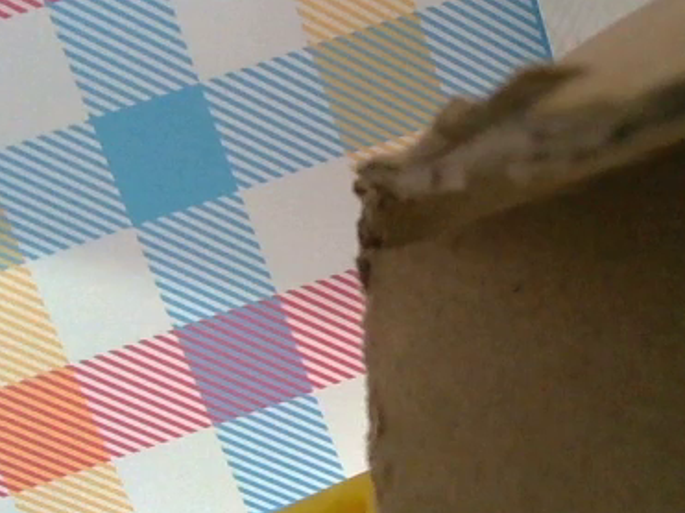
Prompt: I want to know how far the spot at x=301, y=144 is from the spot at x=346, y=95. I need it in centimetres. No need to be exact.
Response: 5

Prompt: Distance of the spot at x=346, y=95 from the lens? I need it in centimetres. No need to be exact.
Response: 56

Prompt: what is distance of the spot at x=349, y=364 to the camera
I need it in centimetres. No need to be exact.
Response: 60

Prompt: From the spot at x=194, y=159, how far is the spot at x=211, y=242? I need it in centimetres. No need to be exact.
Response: 7

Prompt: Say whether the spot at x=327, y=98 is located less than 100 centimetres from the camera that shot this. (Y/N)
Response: Y.

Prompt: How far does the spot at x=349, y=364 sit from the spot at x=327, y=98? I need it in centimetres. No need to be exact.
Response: 22

